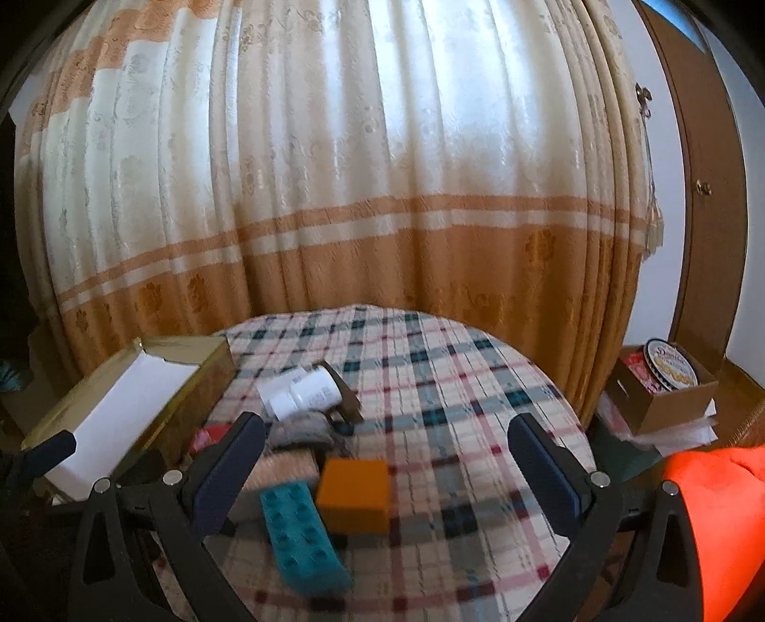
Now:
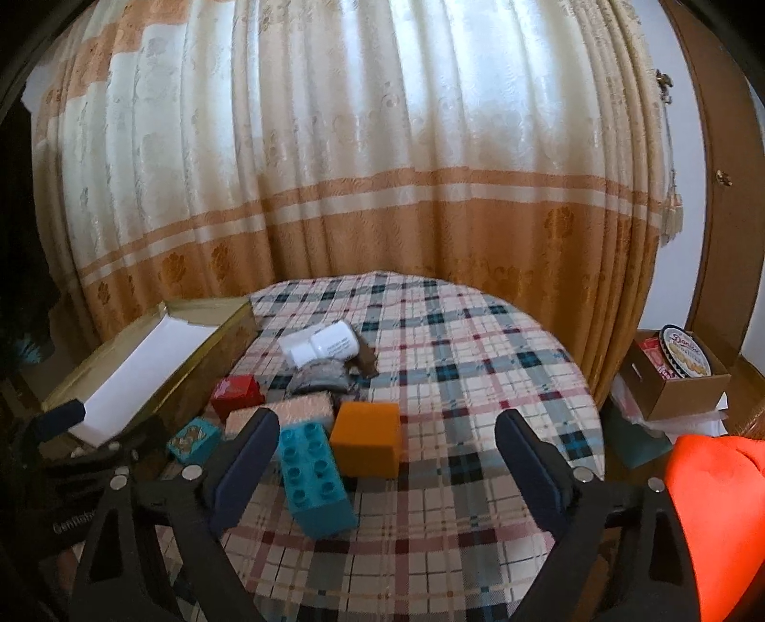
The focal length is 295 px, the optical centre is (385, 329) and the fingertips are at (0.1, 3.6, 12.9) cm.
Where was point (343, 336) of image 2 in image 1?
[324, 383]
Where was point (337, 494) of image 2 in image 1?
[329, 562]
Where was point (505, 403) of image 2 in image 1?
[496, 448]
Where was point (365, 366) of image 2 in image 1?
[348, 413]
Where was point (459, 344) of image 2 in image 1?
[445, 384]
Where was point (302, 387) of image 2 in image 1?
[284, 443]
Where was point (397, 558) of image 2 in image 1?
[395, 616]
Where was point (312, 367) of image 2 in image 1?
[294, 422]
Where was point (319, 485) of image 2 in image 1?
[310, 552]
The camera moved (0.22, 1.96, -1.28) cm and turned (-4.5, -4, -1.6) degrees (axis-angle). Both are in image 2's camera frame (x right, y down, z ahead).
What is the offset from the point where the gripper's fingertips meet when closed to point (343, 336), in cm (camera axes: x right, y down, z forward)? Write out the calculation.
Same point in image 1: (324, 383)
Lens distortion: too large to triangulate
Depth by eye ≈ 25.3 cm
Right of the camera = (x − centre x) × depth ÷ focal length = (343 − 385) × 25.3 ÷ 295 = -3.6 cm
Down from the camera = (y − centre y) × depth ÷ focal length = (336 − 329) × 25.3 ÷ 295 = 0.6 cm
From the fingertips = (right, down, depth) − fingertips = (-3.6, 0.6, 25.3) − (0.1, 3.6, 12.9) = (-3.7, -3.0, 12.4) cm
Between the fingers? no
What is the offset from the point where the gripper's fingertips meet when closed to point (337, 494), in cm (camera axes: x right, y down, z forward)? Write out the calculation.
Same point in image 1: (329, 562)
Lens distortion: too large to triangulate
Depth by eye ≈ 13.2 cm
Right of the camera ≈ -2.4 cm
Down from the camera ≈ 8.4 cm
From the fingertips = (right, down, depth) − fingertips = (-2.4, 8.4, 13.2) − (0.1, 3.6, 12.9) = (-2.5, 4.8, 0.3) cm
Between the fingers? no
